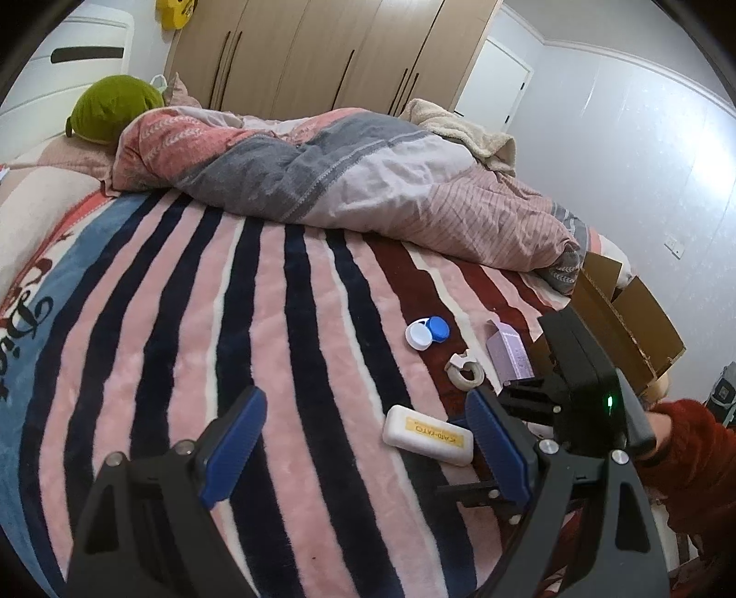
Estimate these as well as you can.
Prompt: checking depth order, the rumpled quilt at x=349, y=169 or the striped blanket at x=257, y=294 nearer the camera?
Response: The striped blanket

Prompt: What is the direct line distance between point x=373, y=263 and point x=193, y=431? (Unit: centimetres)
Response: 31.2 centimetres

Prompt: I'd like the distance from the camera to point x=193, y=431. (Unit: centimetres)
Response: 16.4 centimetres

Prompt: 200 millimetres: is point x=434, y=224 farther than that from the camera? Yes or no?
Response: Yes

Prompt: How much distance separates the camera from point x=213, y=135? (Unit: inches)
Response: 13.4 inches

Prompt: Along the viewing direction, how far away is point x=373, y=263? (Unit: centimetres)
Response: 39.7 centimetres

